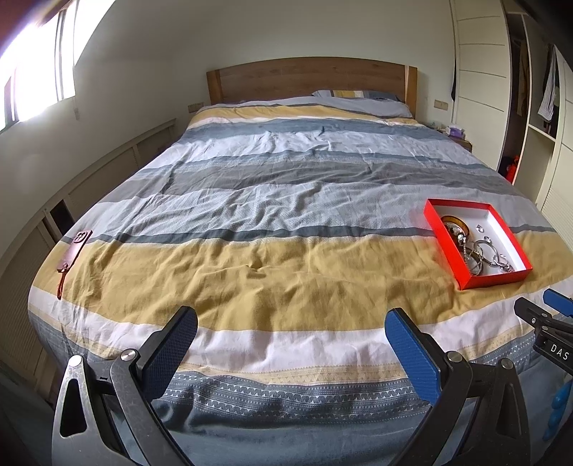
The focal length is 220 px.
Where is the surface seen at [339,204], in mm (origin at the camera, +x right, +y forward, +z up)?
(102, 451, 85)

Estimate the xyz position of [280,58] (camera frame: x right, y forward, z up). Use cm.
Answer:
(-9.0, 136.3, 156.0)

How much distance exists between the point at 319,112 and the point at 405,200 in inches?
44.73

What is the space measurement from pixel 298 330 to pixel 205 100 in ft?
7.170

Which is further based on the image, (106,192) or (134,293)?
(106,192)

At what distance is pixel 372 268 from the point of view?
1.023 feet

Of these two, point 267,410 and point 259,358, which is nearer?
point 267,410

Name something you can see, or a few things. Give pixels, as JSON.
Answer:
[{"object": "cord", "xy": [61, 285]}]

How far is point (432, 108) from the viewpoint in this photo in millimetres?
1514

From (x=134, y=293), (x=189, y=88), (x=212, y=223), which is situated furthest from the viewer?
(x=189, y=88)

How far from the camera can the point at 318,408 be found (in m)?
0.170

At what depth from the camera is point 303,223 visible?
405 mm

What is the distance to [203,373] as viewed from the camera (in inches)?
8.10

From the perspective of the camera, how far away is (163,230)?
1.358 feet

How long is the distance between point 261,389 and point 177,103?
237.7cm

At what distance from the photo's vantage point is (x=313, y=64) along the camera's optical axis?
1.380 metres

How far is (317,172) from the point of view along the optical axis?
571mm

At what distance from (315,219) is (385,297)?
0.206 meters
